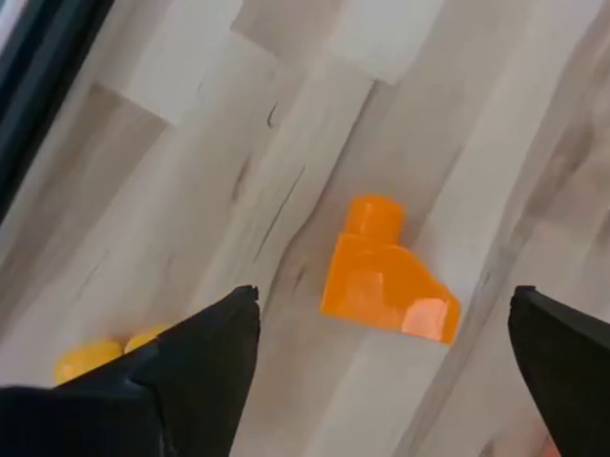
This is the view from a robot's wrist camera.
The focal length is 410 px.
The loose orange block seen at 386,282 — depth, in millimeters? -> Approx. 180mm
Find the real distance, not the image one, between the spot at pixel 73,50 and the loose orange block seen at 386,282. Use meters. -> Approx. 0.180m
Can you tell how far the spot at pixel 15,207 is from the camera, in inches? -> Approx. 8.4in
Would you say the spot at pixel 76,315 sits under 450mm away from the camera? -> Yes
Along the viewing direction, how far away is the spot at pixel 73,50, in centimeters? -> Approx. 20.2cm
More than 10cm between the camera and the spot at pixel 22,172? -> Yes
